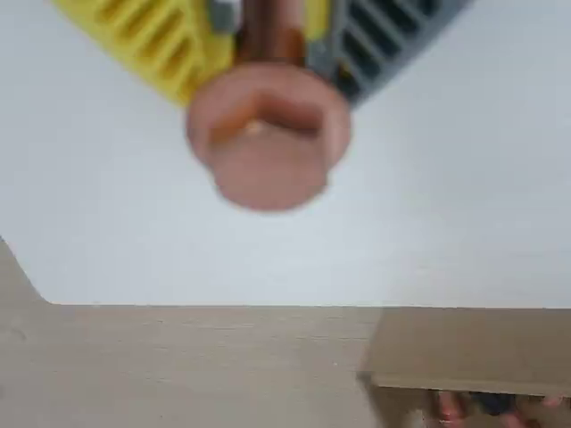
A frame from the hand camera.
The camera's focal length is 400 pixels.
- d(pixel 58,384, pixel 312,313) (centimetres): 20.0
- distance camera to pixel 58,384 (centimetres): 28.5
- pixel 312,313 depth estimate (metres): 0.356
